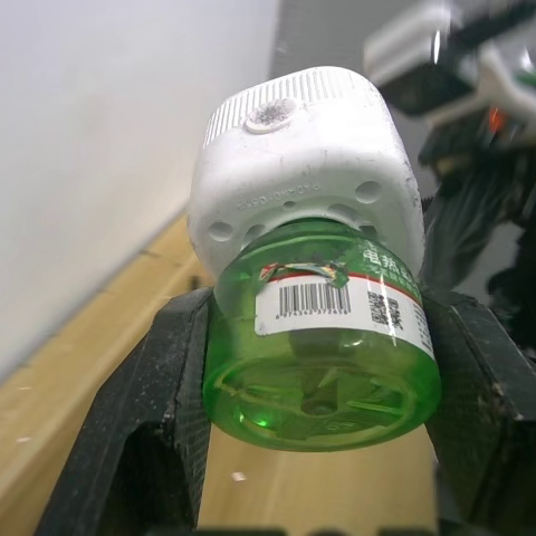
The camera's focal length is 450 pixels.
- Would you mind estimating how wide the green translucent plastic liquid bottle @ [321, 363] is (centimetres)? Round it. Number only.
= 3
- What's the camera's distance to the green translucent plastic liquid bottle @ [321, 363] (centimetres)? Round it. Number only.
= 6
